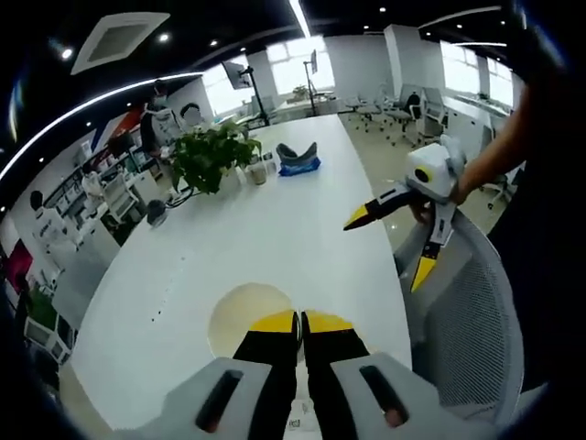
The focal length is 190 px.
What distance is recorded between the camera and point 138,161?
2.825 m

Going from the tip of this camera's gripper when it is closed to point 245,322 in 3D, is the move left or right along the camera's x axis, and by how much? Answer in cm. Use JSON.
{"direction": "left", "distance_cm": 3.3}

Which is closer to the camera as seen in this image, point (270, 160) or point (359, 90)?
point (270, 160)

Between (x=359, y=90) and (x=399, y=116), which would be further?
(x=359, y=90)

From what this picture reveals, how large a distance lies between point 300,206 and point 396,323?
439mm

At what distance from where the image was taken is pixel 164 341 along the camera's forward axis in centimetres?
32.4

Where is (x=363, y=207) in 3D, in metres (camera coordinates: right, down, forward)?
(0.106, -0.019, 0.297)

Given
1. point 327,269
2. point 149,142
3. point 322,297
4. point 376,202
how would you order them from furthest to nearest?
point 149,142 > point 327,269 > point 322,297 > point 376,202

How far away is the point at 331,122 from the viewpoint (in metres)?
1.409

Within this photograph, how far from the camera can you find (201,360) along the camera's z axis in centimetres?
28.9

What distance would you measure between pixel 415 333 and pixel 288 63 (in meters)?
5.999

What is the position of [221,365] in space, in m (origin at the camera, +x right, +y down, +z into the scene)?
(-0.027, 0.051, 0.050)

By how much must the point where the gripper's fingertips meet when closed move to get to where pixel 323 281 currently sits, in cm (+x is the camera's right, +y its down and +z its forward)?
(5.8, 8.1, 27.0)

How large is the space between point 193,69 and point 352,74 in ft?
14.910

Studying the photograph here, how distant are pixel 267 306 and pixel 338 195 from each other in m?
0.539

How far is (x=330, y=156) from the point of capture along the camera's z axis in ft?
2.877

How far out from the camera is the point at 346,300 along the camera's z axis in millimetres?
351

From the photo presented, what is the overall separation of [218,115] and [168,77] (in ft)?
6.947

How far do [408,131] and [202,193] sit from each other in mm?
3807

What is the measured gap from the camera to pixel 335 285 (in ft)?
1.254

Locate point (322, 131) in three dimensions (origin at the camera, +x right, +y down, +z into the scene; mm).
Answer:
(175, -606, 1233)

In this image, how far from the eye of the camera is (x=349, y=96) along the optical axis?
4.379m

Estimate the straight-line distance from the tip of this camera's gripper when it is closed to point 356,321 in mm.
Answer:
258

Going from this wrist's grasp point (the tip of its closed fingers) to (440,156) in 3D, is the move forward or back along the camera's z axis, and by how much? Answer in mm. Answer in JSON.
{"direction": "forward", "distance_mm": 60}

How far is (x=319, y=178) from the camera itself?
2.416 ft

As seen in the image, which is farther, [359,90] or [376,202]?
[359,90]

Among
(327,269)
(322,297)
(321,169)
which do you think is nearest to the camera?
(322,297)
